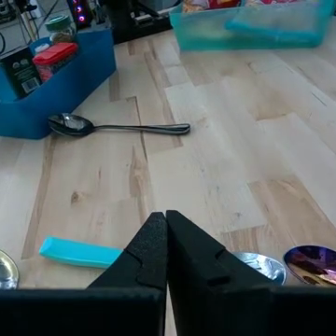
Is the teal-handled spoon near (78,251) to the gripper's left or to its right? left
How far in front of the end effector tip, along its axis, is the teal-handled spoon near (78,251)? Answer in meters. 0.117 m
